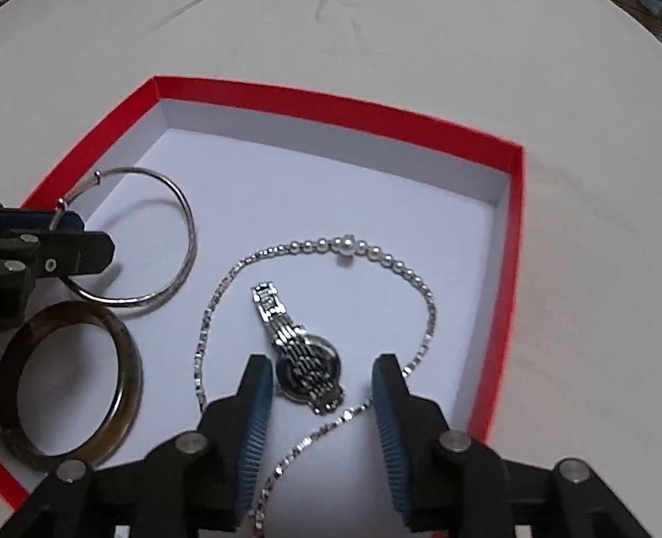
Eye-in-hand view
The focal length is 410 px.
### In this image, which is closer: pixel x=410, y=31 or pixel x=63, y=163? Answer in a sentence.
It's pixel x=63, y=163.

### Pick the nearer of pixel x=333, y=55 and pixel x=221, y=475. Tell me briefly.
pixel x=221, y=475

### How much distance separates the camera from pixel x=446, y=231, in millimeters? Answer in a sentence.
It's 174 mm away.

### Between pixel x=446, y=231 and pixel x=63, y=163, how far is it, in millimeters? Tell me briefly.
184 mm

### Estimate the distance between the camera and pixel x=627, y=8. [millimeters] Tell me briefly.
Maybe 871 mm.

